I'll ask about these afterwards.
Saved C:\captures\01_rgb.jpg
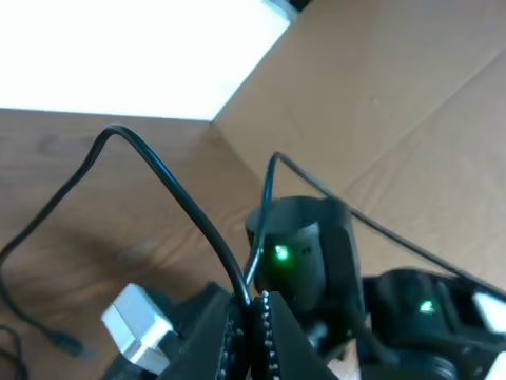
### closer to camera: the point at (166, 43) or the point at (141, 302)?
point at (141, 302)

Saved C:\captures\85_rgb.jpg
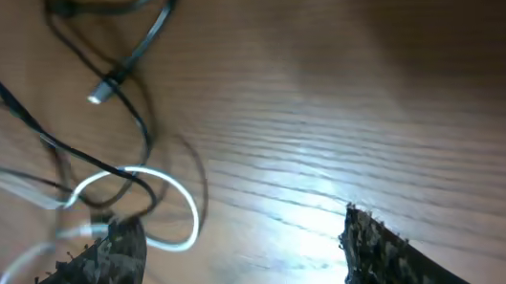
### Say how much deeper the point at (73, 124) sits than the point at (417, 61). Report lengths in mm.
93

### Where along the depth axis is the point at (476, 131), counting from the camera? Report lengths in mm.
132

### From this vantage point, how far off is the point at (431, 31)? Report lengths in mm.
128

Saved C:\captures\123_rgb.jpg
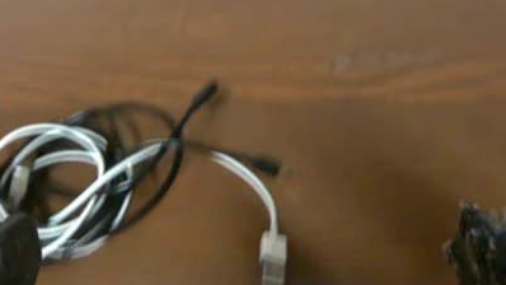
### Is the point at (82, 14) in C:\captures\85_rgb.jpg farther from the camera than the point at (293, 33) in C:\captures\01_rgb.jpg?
Nope.

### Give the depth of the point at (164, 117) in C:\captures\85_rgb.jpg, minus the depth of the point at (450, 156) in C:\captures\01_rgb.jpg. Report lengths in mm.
-590

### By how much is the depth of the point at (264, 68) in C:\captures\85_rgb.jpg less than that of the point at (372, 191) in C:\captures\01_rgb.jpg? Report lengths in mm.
707

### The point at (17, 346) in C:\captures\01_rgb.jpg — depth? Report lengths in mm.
341

